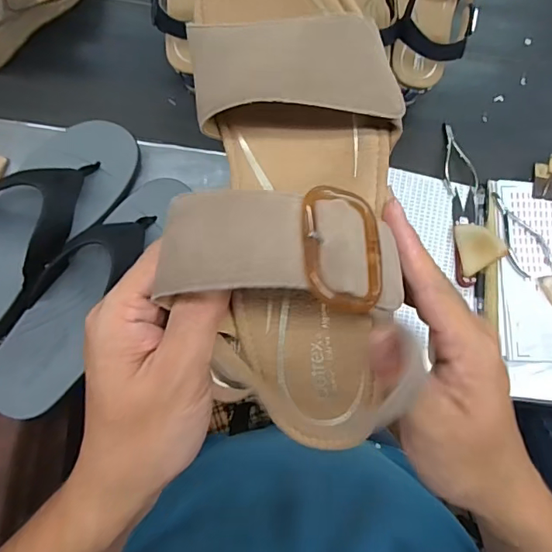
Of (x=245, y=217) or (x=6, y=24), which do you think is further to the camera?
(x=6, y=24)

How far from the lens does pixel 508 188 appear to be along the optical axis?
22.28 inches

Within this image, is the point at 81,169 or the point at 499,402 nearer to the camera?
the point at 499,402

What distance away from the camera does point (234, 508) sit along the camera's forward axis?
32.5cm

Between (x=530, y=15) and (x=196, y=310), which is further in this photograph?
(x=530, y=15)

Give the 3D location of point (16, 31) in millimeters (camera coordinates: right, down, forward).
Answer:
(-290, -277, 548)

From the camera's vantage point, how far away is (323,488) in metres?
0.312

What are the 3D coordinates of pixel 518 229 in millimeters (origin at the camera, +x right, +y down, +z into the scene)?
(288, -56, 557)

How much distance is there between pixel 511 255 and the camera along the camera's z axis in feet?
1.810

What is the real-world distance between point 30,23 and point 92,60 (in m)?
0.087

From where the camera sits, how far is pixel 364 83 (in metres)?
0.208

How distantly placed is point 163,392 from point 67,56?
0.572 meters

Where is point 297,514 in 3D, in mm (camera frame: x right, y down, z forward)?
(14, 141, 301)

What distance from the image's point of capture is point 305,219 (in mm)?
188

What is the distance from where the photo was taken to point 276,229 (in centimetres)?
18.6

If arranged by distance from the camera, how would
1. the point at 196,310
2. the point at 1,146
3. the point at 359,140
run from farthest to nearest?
the point at 1,146
the point at 359,140
the point at 196,310

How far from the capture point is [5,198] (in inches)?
20.59

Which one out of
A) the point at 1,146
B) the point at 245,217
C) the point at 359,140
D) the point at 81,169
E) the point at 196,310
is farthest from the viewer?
the point at 1,146

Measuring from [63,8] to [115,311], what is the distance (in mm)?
527

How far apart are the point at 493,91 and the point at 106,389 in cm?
60.9

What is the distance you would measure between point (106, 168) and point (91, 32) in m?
0.224

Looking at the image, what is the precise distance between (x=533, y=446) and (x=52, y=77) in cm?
87.0

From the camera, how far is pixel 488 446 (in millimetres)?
215
